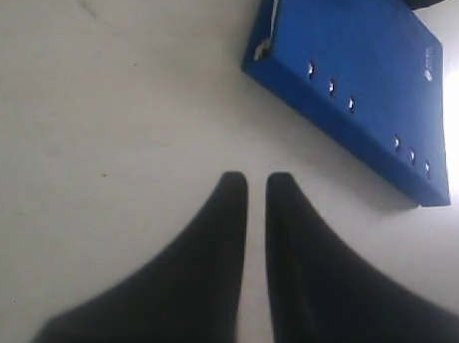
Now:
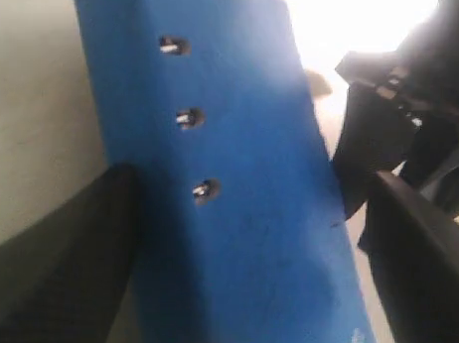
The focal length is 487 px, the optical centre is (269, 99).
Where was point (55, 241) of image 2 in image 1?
on the gripper
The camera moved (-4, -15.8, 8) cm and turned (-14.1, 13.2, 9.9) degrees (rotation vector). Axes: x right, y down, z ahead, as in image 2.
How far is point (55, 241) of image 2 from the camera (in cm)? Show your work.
In image 1: it moves with the camera, so can't triangulate
Estimated depth ≈ 8.5 cm
